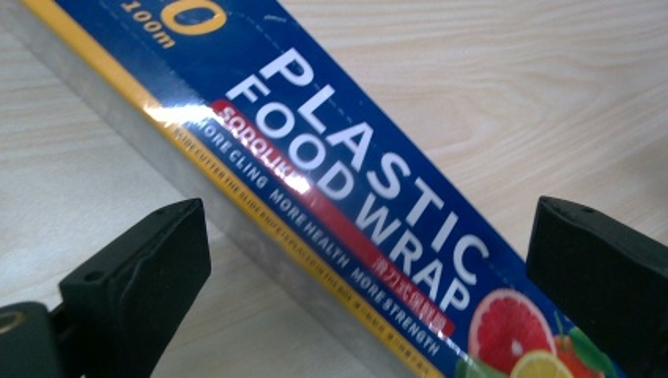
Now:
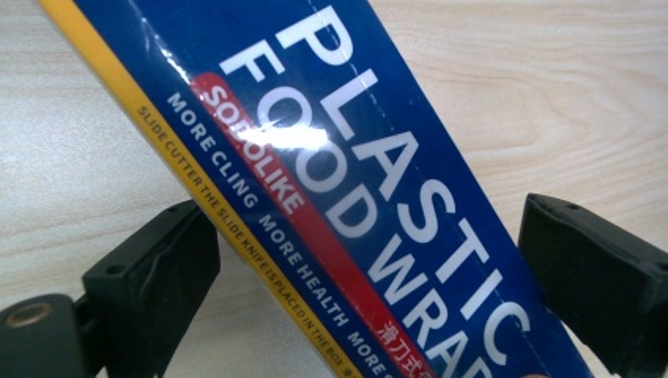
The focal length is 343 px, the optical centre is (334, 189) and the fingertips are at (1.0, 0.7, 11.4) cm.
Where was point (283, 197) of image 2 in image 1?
[284, 176]
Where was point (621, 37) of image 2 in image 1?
[515, 50]
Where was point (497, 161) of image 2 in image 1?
[445, 156]
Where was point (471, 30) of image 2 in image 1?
[400, 61]
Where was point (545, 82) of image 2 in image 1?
[467, 91]
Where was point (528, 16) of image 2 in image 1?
[440, 44]
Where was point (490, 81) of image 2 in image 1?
[424, 96]
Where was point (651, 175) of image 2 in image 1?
[569, 149]
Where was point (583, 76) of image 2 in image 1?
[495, 82]
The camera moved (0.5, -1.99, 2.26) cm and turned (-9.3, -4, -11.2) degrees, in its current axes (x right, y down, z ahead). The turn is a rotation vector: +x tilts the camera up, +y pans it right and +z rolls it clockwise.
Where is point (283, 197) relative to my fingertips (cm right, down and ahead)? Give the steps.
In image 1: (284, 176)
Lens distortion: small
Without the rotation = (284, 176) rotated by (9.3, 4, 11.2) degrees = (316, 113)
Shift in y = 113 - 197 = -84 px
Pixels from centre = 113 - 189 = -76 px
Depth = (focal length × move down - pixels from centre × move ahead) / shift = (343 × (-1.99) - (-76) × 2.26) / (-84) = (-682.57 - (-171.76)) / (-84) = -510.81 / (-84) = 6.1 cm
Right of the camera = (x - centre x) × depth / focal length = (283 - 334) × 6.1 / 343 = -0.9 cm
Down from the camera = (y - centre y) × depth / focal length = (197 - 189) × 6.1 / 343 = 0.1 cm
Offset = (right, down, depth) - fingertips = (-0.9, 0.1, 6.1) - (1.0, 0.7, 11.4) = (-1.9, -0.6, -5.3) cm
Between the fingers? no
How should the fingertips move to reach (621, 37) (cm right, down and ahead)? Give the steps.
In image 1: (515, 50)
Lens distortion: small
Without the rotation = (515, 50) rotated by (9.3, 4, 11.2) degrees = (595, 19)
Shift in x = 595 - 621 = -26 px
Pixels from centre = 595 - 334 = 261 px
Depth = (focal length × move right - pixels from centre × move ahead) / shift = (343 × 0.5 - 261 × 2.26) / (-26) = (171.5 - 589.86) / (-26) = -418.36 / (-26) = 16.1 cm
Right of the camera = (x - centre x) × depth / focal length = (621 - 334) × 16.1 / 343 = 13.5 cm
Down from the camera = (y - centre y) × depth / focal length = (37 - 189) × 16.1 / 343 = -7.1 cm
Offset = (right, down, depth) - fingertips = (13.5, -7.1, 16.1) - (1.0, 0.7, 11.4) = (12.5, -7.8, 4.7) cm
Between the fingers? no
